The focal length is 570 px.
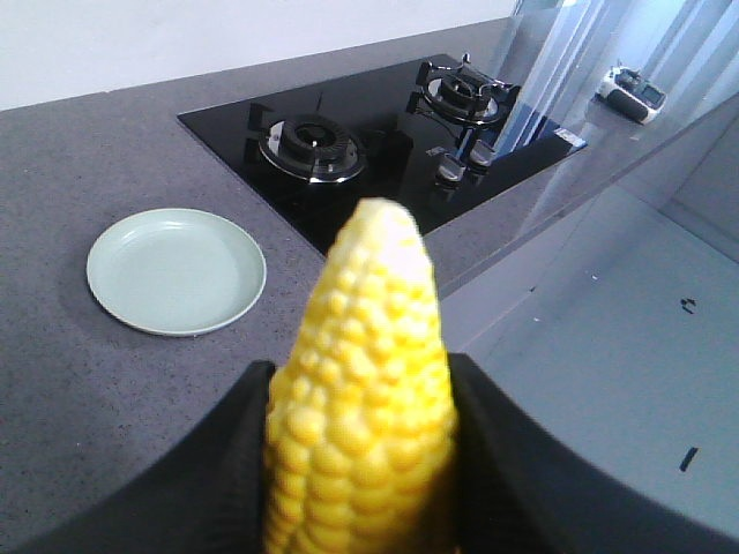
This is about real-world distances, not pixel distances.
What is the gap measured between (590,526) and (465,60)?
126.2 centimetres

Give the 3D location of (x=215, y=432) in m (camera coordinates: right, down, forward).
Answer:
(-0.022, 0.030, 0.090)

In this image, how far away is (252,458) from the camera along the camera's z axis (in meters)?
0.092

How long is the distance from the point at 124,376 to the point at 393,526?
0.542 meters

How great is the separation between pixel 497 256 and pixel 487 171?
0.658 ft

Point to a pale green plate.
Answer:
(177,271)

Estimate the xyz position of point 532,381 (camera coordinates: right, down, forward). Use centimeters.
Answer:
(55.6, 43.6, 180.7)

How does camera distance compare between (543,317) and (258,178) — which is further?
(543,317)

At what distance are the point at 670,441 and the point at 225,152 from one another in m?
1.648

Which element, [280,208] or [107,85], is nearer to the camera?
[280,208]

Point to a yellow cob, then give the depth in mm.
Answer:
(367, 290), 96 mm

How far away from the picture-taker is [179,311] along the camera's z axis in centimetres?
64.2

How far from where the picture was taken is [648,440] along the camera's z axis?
175.4cm

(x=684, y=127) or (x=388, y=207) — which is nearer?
(x=388, y=207)

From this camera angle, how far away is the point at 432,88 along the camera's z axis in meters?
1.178

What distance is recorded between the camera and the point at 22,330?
0.583m

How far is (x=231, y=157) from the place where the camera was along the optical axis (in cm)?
87.3

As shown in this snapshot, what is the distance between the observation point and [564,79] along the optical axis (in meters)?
1.456

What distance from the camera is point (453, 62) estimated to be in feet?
4.451
